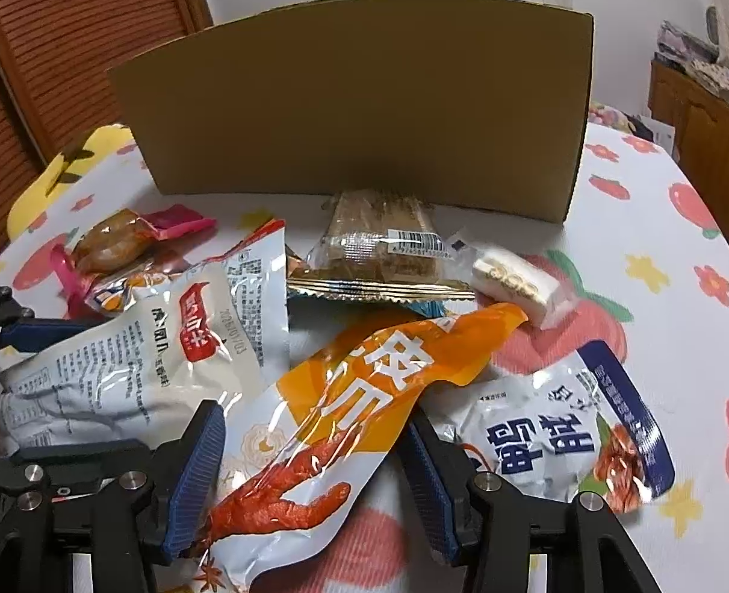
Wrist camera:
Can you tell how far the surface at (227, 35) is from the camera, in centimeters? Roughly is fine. ~16 centimeters
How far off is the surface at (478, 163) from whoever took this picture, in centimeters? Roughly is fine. ~19 centimeters
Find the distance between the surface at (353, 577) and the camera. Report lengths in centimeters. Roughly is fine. ~9 centimeters
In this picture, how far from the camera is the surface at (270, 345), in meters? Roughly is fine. ~0.15 meters
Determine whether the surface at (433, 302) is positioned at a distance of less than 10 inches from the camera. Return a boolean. true
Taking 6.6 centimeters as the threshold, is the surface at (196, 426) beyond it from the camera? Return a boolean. true
